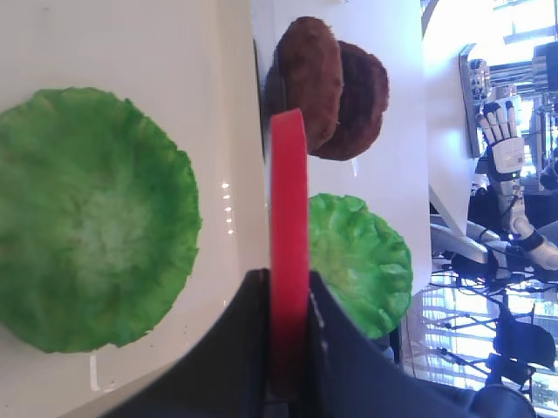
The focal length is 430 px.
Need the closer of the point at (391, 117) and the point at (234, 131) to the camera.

point at (234, 131)

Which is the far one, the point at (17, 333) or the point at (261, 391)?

point at (17, 333)

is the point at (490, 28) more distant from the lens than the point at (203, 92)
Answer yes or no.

yes

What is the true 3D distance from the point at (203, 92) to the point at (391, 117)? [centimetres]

34.4

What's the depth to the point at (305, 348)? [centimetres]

9.1

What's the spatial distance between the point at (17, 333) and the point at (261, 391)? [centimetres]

12.7

